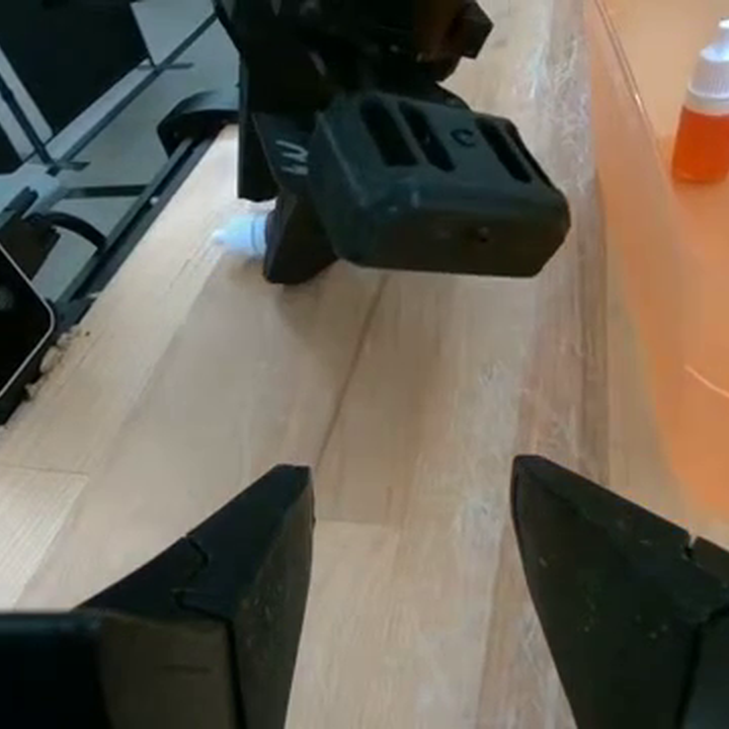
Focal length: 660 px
finger alignment to the orange bottle at <709, 104> - 9.9 cm right; 6.2 cm up
end effector approach distance the orange bottle at <709, 104> - 12.0 cm
